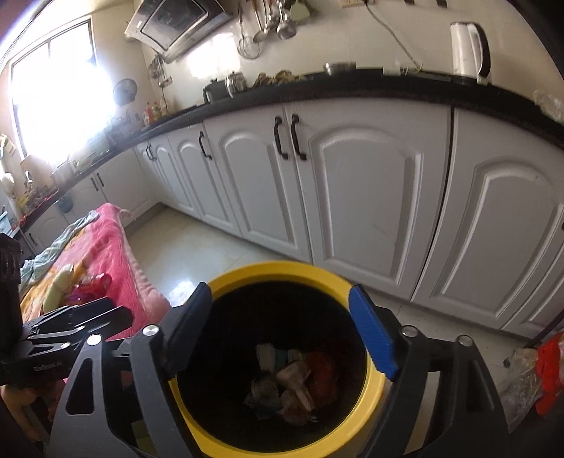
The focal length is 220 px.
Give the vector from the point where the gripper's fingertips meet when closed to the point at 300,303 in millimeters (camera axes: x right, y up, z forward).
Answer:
(30, -72, 184)

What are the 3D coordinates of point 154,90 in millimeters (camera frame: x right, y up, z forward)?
(-1368, 1538, 1689)

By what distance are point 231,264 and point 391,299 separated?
771mm

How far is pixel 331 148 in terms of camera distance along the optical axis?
47.7 centimetres

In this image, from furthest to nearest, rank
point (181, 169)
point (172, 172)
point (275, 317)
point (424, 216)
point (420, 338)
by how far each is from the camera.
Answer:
point (172, 172)
point (181, 169)
point (424, 216)
point (275, 317)
point (420, 338)

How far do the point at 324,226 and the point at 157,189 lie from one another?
1536mm

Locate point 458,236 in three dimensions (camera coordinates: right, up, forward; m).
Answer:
(0.417, -0.013, 0.377)

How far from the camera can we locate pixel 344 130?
426 mm

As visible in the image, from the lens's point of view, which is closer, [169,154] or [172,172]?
[169,154]

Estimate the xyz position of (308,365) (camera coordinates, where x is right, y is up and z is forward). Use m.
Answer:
(0.056, -0.267, 0.367)

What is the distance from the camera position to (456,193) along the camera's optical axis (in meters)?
0.33

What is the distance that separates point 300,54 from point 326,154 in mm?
751

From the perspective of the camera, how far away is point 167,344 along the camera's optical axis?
0.229 feet

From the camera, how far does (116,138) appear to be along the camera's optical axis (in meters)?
1.57

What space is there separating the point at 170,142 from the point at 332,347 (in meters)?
1.15

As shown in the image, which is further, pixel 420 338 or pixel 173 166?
pixel 173 166

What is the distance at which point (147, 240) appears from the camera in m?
1.46

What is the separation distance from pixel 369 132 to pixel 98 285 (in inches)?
22.65

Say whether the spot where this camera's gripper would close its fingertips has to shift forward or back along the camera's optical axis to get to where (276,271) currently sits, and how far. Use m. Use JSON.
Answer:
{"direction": "forward", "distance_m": 0.172}

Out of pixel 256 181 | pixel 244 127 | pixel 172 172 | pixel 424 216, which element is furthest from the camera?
pixel 172 172

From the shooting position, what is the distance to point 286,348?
0.40 m

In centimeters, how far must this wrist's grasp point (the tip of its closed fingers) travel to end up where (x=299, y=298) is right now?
19.2

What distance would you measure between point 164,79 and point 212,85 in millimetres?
991

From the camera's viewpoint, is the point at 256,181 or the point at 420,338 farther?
the point at 256,181

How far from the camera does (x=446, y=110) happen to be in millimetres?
254

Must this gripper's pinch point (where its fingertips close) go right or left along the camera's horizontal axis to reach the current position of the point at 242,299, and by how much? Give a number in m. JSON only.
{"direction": "left", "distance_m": 0.059}

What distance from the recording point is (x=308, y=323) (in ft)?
1.11
